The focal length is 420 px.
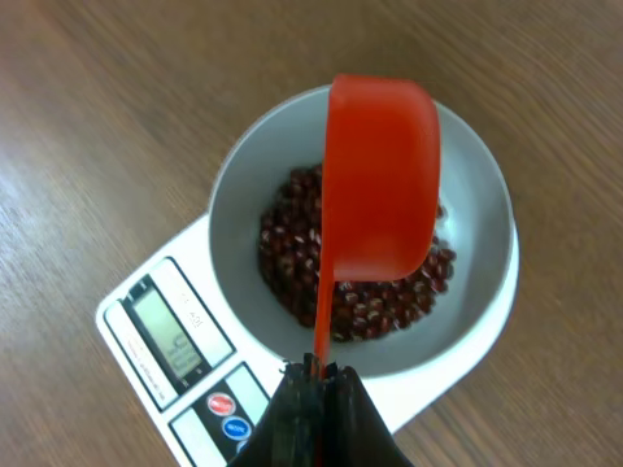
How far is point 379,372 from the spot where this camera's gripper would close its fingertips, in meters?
0.07

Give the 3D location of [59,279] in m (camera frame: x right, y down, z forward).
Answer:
(-0.161, 0.029, 0.275)

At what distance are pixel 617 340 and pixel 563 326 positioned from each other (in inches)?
1.09

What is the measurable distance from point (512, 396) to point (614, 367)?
2.21 inches

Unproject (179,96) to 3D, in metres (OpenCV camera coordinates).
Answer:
(-0.090, -0.094, 0.292)

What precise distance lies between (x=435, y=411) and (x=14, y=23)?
403mm

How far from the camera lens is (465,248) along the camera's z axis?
0.627 ft

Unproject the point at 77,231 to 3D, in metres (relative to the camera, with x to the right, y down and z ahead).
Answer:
(-0.153, -0.001, 0.280)

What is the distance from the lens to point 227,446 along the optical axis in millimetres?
219

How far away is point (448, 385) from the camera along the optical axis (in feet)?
0.67

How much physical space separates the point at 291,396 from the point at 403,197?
53mm

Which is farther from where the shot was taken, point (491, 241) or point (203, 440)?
point (203, 440)

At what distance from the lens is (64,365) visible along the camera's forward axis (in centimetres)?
26.1

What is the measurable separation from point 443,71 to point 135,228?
8.75 inches

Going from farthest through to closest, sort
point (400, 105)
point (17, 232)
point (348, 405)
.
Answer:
point (17, 232) → point (400, 105) → point (348, 405)

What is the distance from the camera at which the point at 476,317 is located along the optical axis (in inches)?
6.15

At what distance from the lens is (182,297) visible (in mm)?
237

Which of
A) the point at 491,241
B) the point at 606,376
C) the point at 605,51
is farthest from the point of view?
the point at 605,51

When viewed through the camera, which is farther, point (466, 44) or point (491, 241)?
point (466, 44)

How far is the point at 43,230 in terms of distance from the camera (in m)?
0.28

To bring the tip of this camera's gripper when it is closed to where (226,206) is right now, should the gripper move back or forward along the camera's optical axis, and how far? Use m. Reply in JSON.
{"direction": "forward", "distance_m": 0.088}

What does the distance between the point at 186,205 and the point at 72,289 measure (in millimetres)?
89

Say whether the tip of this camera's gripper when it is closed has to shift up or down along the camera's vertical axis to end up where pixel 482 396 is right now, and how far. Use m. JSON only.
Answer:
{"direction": "down", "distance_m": 0.053}

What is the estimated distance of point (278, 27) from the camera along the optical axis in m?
0.29

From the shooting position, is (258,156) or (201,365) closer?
(258,156)

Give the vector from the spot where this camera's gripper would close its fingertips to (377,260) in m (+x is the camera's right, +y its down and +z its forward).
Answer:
(0.013, -0.028, 0.011)

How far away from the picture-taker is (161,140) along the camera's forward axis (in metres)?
0.29
